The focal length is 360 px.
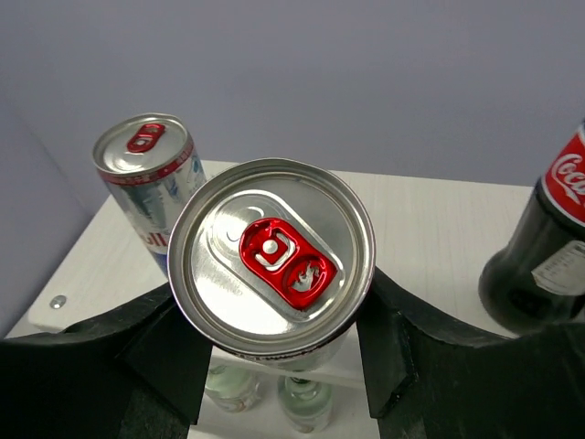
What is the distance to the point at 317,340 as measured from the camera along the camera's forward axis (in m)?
0.079

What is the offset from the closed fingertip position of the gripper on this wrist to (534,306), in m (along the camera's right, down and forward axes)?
(0.153, 0.038, 0.075)

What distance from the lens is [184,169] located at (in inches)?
7.40

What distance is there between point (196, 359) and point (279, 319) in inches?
1.71

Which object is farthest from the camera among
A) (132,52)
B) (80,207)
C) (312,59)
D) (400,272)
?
(80,207)

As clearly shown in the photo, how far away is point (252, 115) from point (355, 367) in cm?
34.5

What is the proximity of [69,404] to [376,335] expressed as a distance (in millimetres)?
69

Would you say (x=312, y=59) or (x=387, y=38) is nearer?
(x=387, y=38)

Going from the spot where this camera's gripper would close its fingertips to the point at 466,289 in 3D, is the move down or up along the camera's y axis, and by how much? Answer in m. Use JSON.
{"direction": "down", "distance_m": 0.035}

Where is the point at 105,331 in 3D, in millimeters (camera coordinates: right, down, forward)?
(-37, 22, 68)

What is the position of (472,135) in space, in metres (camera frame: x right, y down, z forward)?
(0.196, -0.093, 0.407)

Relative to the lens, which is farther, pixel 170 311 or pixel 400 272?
pixel 400 272

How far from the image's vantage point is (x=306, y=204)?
0.094m

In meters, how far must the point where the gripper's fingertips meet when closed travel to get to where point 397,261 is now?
0.159

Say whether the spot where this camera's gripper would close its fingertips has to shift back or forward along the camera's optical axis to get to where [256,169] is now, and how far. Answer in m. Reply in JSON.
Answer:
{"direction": "back", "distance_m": 0.052}

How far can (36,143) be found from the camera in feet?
2.137

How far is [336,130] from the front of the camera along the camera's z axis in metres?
0.452

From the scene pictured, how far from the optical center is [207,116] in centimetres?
49.4

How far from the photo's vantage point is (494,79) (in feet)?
1.155

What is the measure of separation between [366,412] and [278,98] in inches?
16.48

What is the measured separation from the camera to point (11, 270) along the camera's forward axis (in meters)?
0.647

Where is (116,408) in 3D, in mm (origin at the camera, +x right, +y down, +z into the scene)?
(-35, 36, 68)

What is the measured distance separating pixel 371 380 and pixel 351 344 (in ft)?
0.487

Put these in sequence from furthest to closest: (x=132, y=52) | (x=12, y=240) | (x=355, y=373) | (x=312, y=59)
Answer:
1. (x=12, y=240)
2. (x=132, y=52)
3. (x=312, y=59)
4. (x=355, y=373)

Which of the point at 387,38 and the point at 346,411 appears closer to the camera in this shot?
the point at 387,38

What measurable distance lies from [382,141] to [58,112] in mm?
515

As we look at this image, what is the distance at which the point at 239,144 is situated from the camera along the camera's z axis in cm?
51.8
